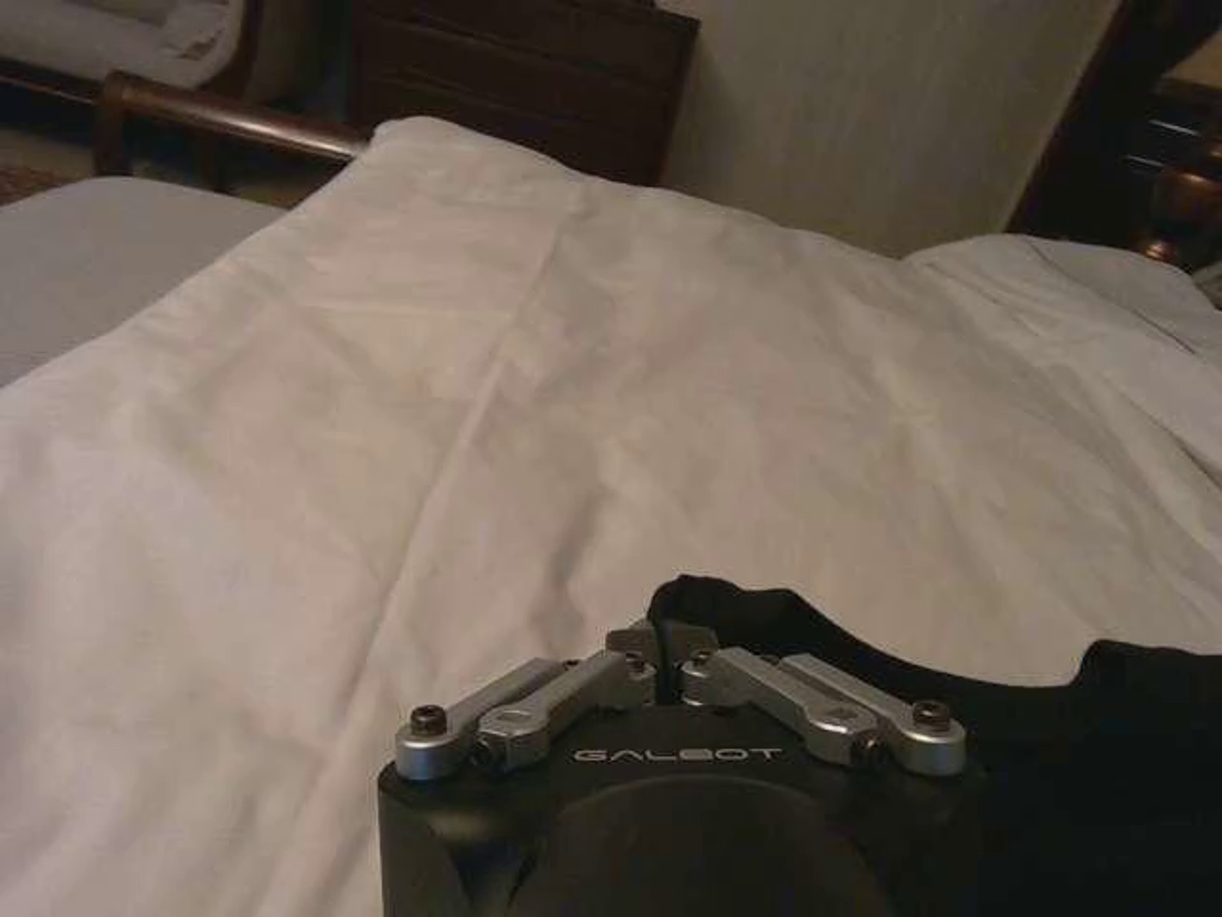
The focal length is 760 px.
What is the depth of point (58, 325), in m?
0.843
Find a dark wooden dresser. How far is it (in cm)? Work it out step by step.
Position in the image: (575, 81)
Edges: (353, 32), (678, 100)
Apparent size = √((678 − 353)² + (100 − 32)²) = 332 px
True size ≈ 111.8 cm
Distance = focal length × true size / apparent size = 760 × 111.8 / 332 = 255.9 cm
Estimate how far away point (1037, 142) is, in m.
3.106
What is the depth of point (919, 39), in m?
2.927
